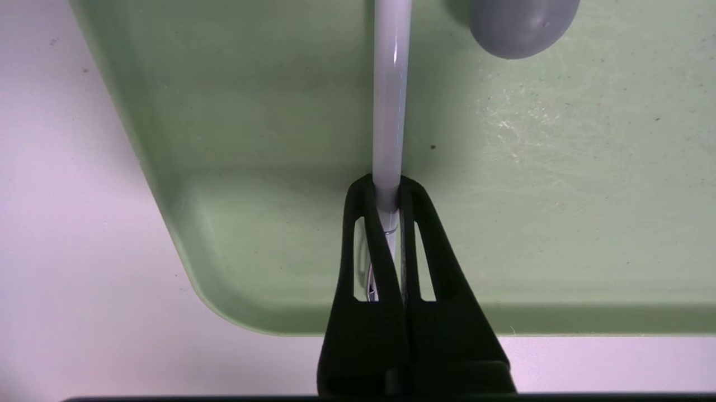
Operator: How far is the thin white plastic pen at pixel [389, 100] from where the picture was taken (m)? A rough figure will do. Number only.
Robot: 0.10
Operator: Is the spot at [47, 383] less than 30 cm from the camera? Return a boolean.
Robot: true
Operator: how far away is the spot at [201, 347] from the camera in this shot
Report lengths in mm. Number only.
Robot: 186
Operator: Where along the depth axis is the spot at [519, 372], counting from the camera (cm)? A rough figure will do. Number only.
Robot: 20
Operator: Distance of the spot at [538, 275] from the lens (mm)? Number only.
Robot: 147
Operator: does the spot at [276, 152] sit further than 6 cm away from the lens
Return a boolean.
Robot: true
